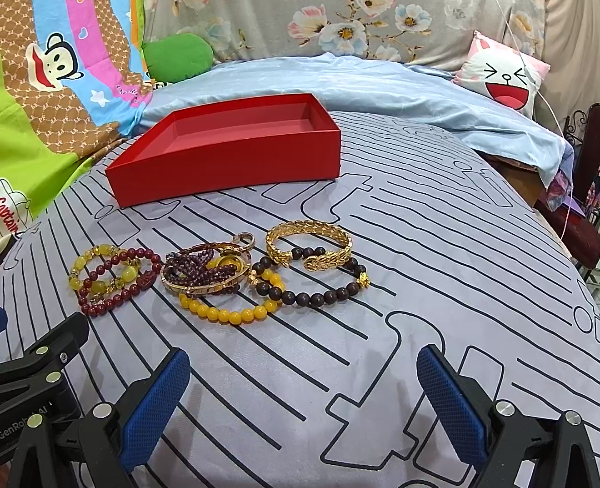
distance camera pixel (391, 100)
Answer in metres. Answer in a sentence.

The distance between the lens and pixel (391, 100) is 0.544 m.

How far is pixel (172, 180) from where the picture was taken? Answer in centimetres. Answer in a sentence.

Measured from the camera, pixel (172, 180) is 25.6 cm away.

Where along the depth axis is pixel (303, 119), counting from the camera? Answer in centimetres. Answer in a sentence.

From where the picture was taken, pixel (303, 119) is about 44.6 cm away.

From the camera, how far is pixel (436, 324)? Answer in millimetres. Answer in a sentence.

Measured from the camera, pixel (436, 324) is 146 mm away.

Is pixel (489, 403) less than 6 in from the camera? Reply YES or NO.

YES

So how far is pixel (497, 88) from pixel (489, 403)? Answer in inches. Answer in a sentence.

The estimated distance from pixel (489, 403) to pixel (497, 88) is 49.2 in.

